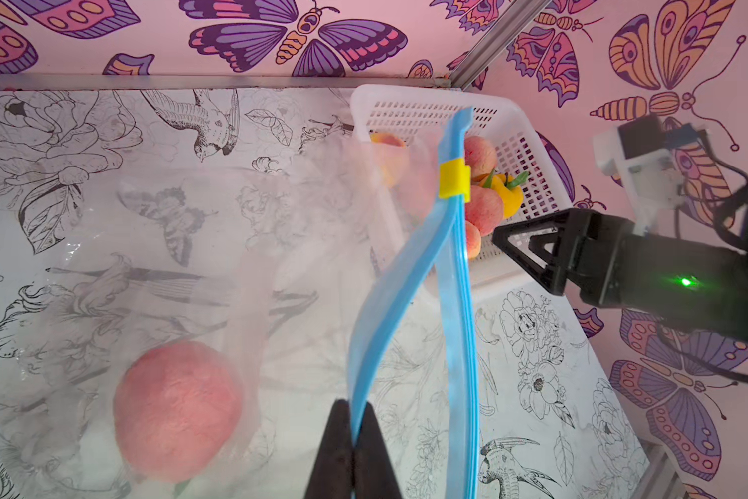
Relative to my fingers, the pink peach @ (178, 411) is on my left.
Projected onto the approach axis, the distance from the fingertips to the pink peach @ (178, 411) comes to 4 in.
